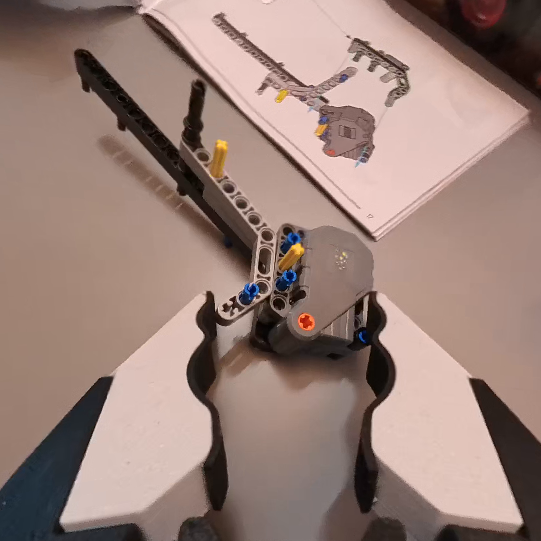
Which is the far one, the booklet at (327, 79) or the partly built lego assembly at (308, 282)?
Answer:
the booklet
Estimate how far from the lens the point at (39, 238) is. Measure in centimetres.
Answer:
17.9 centimetres
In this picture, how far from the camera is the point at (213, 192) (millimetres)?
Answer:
157 millimetres
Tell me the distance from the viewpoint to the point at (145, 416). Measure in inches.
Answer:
3.0 inches
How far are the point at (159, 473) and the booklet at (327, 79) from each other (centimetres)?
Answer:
22.3 centimetres
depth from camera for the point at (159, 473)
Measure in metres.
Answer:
0.064 metres
